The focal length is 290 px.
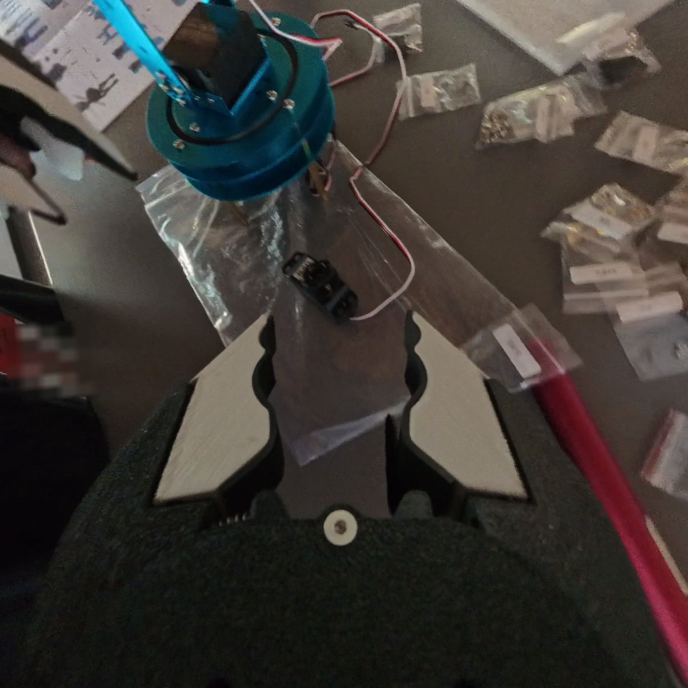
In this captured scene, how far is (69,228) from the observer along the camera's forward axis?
29.4 cm

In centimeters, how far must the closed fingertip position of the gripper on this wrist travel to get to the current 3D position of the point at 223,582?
12.1

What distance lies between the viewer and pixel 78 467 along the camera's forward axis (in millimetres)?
213

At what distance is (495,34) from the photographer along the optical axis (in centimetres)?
23.7

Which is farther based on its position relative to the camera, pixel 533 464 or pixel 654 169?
pixel 654 169

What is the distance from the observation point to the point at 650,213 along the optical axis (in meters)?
0.18

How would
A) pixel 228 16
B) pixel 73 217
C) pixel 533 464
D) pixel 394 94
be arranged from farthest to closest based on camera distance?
pixel 73 217, pixel 394 94, pixel 228 16, pixel 533 464

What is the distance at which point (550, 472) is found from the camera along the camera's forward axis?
6.5cm

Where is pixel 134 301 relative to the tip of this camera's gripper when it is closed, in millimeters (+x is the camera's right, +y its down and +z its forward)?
(-184, -22, 102)

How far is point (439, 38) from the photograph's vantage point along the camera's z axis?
248mm

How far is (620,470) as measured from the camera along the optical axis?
5.71 inches

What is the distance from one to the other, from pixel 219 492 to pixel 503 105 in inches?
11.85

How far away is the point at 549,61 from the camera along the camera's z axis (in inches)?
8.57

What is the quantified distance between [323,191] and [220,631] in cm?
24.5

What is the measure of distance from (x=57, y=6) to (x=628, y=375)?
75.2 centimetres

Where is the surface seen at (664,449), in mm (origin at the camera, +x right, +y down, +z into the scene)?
(169, 56, 152)

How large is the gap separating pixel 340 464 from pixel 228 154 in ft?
0.66

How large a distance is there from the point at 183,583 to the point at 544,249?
0.24 metres

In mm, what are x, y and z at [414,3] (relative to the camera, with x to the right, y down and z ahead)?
(65, -312, 264)

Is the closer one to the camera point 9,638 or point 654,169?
point 9,638

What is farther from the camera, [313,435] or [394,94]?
[394,94]

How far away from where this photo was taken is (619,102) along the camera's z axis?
0.661 ft

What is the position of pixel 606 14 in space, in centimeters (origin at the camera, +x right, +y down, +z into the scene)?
(19.6, -24.6, 21.5)

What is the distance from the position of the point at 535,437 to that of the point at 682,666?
158 mm

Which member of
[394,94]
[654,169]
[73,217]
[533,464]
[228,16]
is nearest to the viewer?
[533,464]

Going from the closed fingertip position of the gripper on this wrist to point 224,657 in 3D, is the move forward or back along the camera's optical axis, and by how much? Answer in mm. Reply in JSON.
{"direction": "back", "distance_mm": 114}

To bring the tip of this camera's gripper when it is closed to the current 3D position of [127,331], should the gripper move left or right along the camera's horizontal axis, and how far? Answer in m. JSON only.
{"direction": "left", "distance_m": 0.186}
